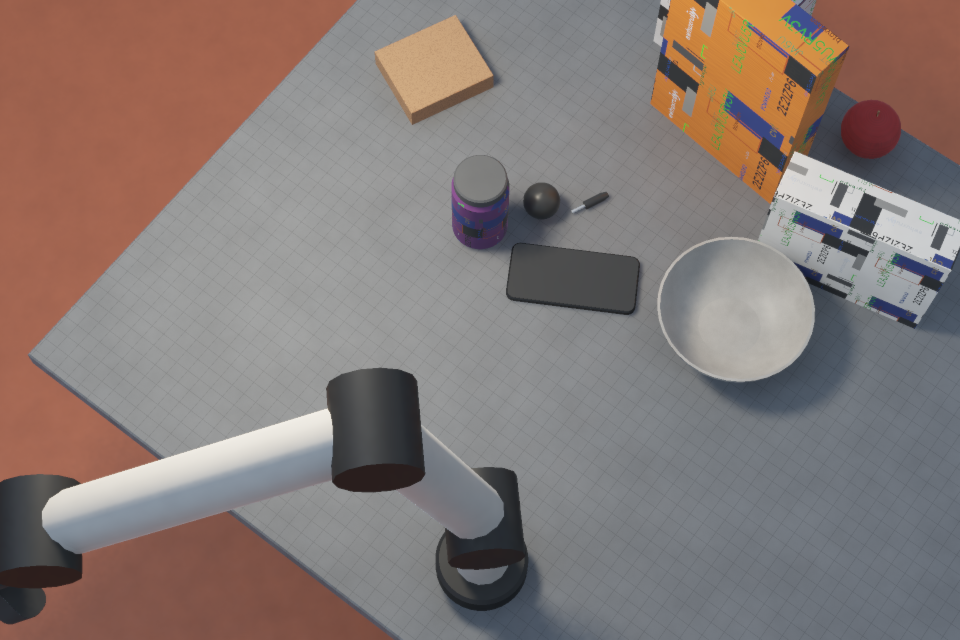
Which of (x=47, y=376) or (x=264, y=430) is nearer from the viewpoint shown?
(x=264, y=430)

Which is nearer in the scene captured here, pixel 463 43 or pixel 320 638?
pixel 463 43

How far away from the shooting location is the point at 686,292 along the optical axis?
1.910 m

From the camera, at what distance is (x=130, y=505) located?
1.409 meters

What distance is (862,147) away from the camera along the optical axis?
195.4 centimetres

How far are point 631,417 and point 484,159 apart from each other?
0.327 meters

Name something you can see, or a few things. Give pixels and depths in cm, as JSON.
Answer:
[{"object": "phone", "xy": [573, 278], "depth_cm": 192.4}, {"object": "plug", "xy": [592, 201], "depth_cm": 196.0}]

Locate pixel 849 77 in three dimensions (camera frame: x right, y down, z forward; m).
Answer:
(0.651, -0.427, 2.987)

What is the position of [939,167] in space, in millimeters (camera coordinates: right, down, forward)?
(540, -179, 1992)

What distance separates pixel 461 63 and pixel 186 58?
111.4 centimetres

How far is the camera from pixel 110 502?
55.72 inches

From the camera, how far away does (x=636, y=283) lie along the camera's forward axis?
1.923 meters

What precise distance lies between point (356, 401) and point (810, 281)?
2.485 ft

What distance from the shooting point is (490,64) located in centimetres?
204.3

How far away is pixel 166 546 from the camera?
265.0 cm

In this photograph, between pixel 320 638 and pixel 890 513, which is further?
pixel 320 638

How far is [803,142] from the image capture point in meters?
1.874

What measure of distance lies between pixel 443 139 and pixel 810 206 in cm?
45.5
